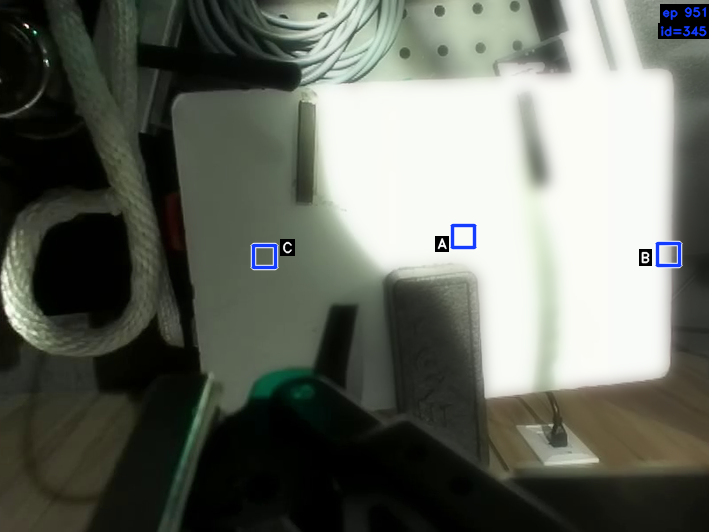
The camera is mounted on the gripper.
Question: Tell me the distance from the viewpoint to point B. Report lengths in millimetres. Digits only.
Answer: 396

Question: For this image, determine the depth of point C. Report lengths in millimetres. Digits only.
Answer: 388

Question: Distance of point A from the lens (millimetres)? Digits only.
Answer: 389

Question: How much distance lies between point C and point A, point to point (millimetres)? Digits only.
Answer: 119

